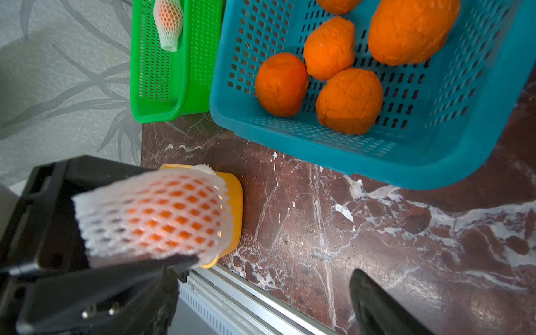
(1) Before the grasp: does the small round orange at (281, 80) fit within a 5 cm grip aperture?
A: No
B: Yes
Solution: A
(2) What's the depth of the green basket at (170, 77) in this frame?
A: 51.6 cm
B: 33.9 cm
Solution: A
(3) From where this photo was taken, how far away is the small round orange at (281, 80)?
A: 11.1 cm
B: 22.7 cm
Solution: B
